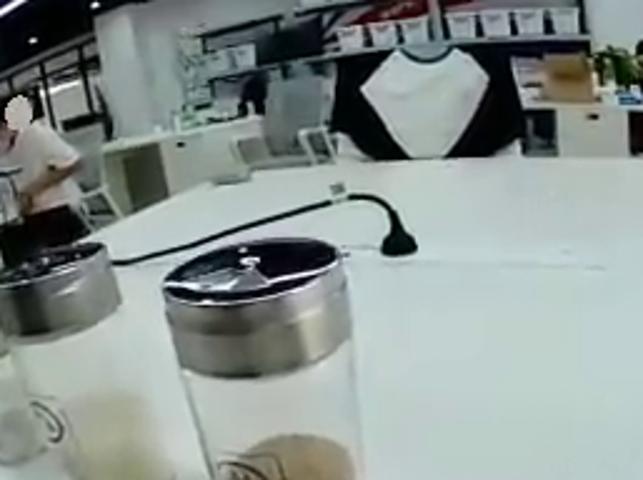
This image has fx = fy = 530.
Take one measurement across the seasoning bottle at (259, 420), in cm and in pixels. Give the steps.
True span ≈ 4.7 cm
Edges: (200, 432), (352, 402)
Span in the image = √((352 − 200)² + (432 − 402)²) = 155 px
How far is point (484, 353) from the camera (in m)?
0.305
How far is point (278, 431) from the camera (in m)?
0.148
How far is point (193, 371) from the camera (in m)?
0.149
